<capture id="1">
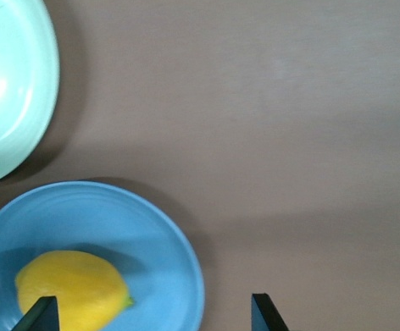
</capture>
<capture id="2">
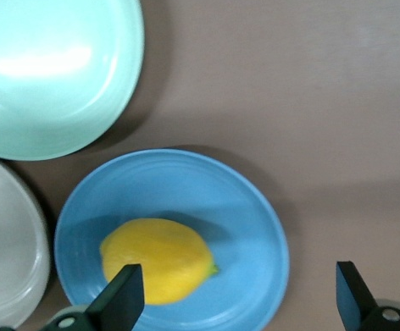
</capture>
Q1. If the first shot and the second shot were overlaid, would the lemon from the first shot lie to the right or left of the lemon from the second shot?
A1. left

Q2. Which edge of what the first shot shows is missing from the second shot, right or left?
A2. right

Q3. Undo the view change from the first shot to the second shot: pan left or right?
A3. right

